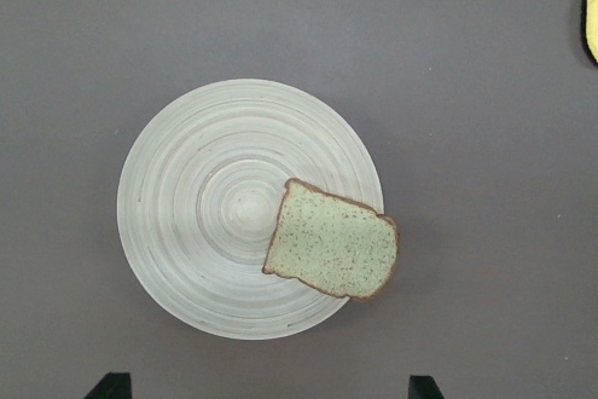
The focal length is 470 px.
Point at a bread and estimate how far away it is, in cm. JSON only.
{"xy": [331, 243], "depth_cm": 52.7}
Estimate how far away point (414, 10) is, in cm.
52.5
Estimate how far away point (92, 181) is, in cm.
54.9
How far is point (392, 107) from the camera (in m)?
0.545
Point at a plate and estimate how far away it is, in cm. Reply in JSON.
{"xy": [208, 168], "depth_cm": 54.4}
